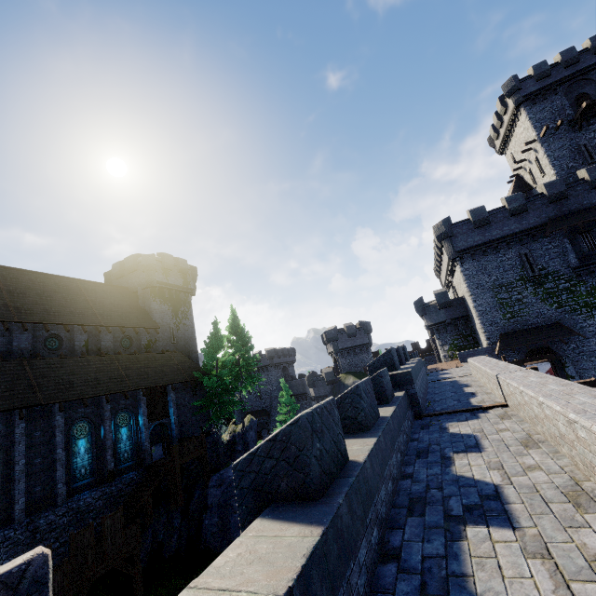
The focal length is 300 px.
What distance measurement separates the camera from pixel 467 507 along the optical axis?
182 inches

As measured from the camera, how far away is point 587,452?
4441mm

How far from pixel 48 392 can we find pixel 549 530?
80.6 feet

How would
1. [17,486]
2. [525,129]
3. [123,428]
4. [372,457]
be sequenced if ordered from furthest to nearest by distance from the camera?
[525,129], [123,428], [17,486], [372,457]

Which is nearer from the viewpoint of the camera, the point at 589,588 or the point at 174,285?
the point at 589,588

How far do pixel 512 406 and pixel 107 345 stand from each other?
28.9 m

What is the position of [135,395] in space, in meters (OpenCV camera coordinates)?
(-13.19, 7.90, 24.19)

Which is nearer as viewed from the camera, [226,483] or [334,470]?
[334,470]

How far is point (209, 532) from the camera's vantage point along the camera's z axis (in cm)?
2317

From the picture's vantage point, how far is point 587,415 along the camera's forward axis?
14.5 feet

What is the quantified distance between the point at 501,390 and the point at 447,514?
709 cm

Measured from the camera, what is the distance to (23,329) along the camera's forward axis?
20891 millimetres

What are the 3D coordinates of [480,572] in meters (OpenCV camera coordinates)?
(2.02, 3.05, 3.31)

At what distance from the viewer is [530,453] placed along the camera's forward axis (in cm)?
600

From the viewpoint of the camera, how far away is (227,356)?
1174 inches

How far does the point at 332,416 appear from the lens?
4621 millimetres

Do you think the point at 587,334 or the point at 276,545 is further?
the point at 587,334

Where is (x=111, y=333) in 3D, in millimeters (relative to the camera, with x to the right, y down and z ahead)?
(-16800, 3226, 26812)

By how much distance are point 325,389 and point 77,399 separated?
100 ft

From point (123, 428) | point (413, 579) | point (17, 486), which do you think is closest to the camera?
point (413, 579)

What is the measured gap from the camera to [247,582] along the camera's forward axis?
93.0 inches

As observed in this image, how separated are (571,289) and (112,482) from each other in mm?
38822

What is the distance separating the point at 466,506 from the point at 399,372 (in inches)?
269
